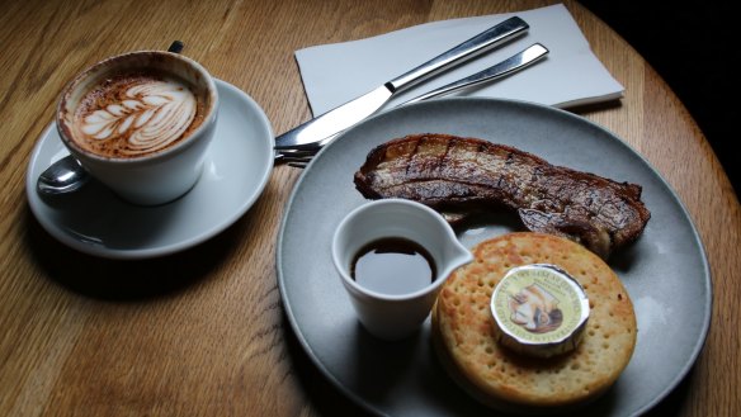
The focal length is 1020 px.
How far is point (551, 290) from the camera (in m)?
0.49
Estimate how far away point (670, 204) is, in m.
0.55
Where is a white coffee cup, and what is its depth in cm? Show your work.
Pixel: (152, 165)
Edges: (88, 69), (194, 184)
Apparent size = sqrt((194 - 88)**2 + (184 - 69)**2) = 156 px
Actual size ~ 8.5 cm
Depth = focal length * actual size / apparent size = 1020 * 8.5 / 156 = 55.6 cm
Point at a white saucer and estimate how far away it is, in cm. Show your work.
Pixel: (170, 219)
Edges: (46, 230), (272, 156)
Apparent size = sqrt((272 - 46)**2 + (230 - 156)**2) = 238 px
Actual size ~ 13.2 cm
Depth = focal length * actual size / apparent size = 1020 * 13.2 / 238 = 56.6 cm
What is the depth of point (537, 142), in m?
0.59
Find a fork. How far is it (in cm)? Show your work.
Pixel: (453, 86)
Edges: (275, 160), (544, 48)
Apparent size = sqrt((544 - 275)**2 + (160 - 48)**2) = 291 px
Actual size ~ 18.5 cm
Depth = focal length * actual size / apparent size = 1020 * 18.5 / 291 = 64.8 cm
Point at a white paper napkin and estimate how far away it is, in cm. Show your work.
Pixel: (438, 37)
Edges: (298, 65), (598, 60)
Apparent size = sqrt((598 - 298)**2 + (65 - 60)**2) = 300 px
Actual size ~ 19.3 cm
Depth = focal length * actual size / apparent size = 1020 * 19.3 / 300 = 65.6 cm
